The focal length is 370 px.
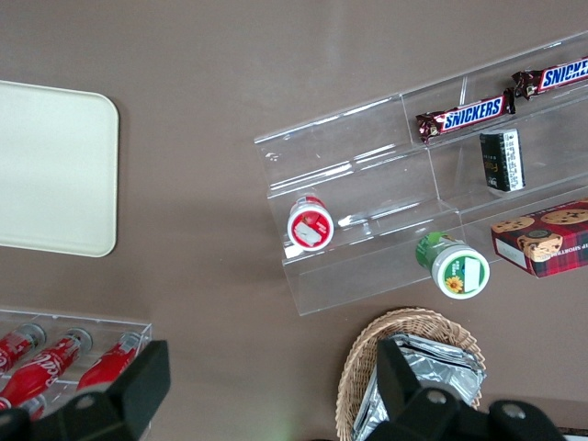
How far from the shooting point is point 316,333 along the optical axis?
619 mm

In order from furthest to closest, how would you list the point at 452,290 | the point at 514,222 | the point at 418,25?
the point at 418,25 > the point at 514,222 > the point at 452,290

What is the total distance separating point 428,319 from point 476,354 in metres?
0.088

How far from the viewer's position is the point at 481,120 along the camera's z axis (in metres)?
0.487

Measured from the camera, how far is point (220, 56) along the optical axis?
0.530m

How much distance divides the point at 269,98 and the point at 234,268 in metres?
0.274

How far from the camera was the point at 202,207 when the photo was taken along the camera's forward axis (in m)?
0.577

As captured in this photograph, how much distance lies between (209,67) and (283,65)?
0.357 feet

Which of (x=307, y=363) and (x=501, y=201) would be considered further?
(x=307, y=363)

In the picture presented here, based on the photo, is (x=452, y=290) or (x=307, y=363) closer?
(x=452, y=290)

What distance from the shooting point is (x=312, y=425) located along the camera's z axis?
25.71 inches

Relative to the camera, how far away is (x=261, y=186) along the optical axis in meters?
0.566

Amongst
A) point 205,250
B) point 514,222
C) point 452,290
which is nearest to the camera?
point 452,290

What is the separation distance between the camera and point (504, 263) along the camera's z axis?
58.6 cm

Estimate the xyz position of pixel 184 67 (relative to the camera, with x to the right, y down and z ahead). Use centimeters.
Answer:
(-16.9, -22.0, 53.5)

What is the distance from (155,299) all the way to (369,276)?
362 mm

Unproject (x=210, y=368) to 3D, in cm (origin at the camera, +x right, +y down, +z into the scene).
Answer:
(-15.4, 26.3, 63.6)

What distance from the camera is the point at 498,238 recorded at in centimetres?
42.7

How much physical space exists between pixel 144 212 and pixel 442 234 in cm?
44.2

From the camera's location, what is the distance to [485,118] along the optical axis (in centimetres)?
48.5

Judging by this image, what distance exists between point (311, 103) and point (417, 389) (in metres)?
0.488

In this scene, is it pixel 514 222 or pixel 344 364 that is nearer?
pixel 514 222

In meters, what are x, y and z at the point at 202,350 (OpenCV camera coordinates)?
(-0.167, 0.229, 0.631)
